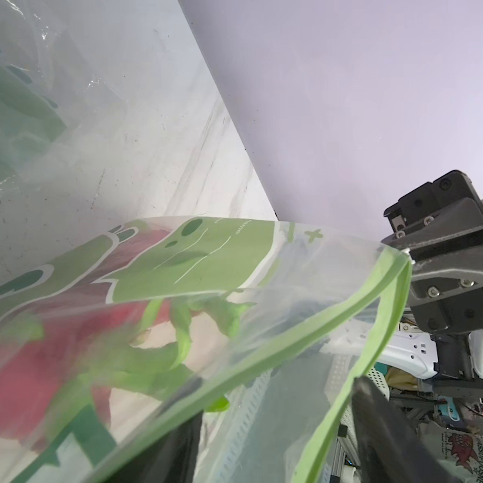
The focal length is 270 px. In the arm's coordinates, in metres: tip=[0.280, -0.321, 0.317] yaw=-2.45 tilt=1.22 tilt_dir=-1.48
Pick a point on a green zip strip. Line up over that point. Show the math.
Green zip strip: pixel (391, 270)
Where the gripper would land: (3, 376)
Gap right in the image: about 0.045 m
Gap up in the image: about 0.048 m
Image right, in the arm's axes = (cos(yaw), sin(yaw)) = (cos(-2.45), sin(-2.45)) = (-0.770, -0.638)
Image up, in the arm's axes = (-sin(yaw), cos(yaw)) = (0.638, -0.770)
Move = gap right * image right + gap up * image up = 0.045 * (-0.770, -0.638) + 0.048 * (0.638, -0.770) = (-0.004, -0.066) m
New position = tip + move = (0.280, -0.321) + (-0.004, -0.066) = (0.276, -0.387) m
Length of the move = sqrt((-0.004)^2 + (-0.066)^2) = 0.066 m
Already lined up (within 0.02 m)? 0.066 >= 0.02, so no
